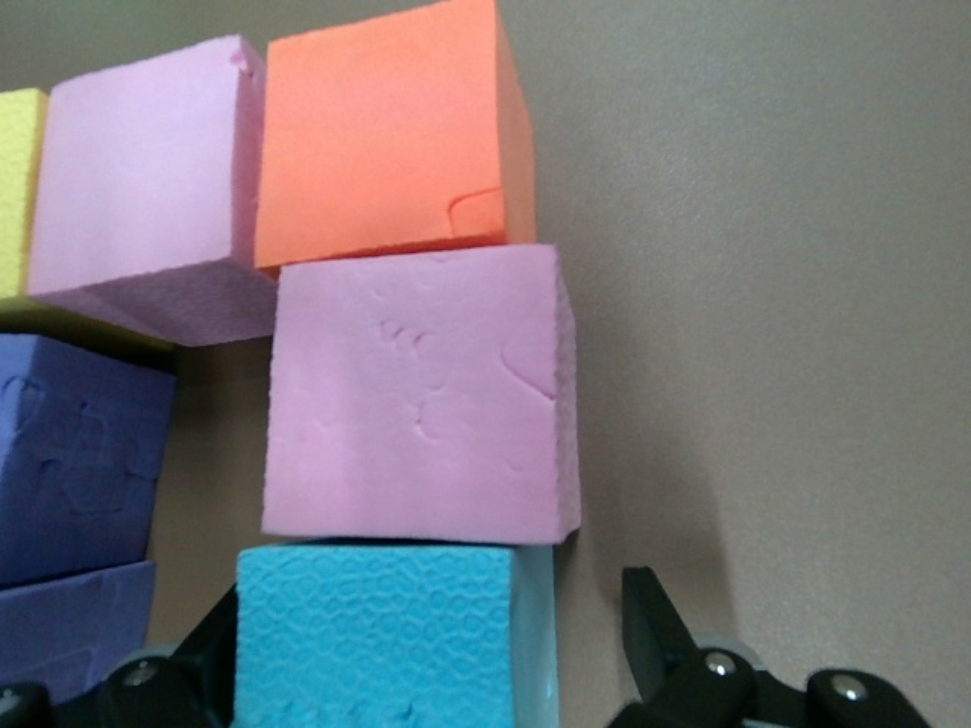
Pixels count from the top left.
Input: Scanning upward from the bottom edge of the image, which of the blue foam cube at (72, 628) or the blue block at (82, 413) do you hit first?
a) the blue block
b) the blue foam cube
Output: b
Input: Would the blue block at (82, 413) be cut away before the middle if you cropped the photo bit by bit from its right side?
a) yes
b) no
Output: b
Input: Which way, left or right in the camera's view, would the orange block at (399, 140) move if kicked on the side turned away from the blue block at (82, 413)?
a) right
b) left
Output: b
Input: If image x increased to the left instead, would the x of the orange block at (399, 140) minus the x of the blue foam cube at (72, 628) be negative or positive?
a) negative
b) positive
Output: a
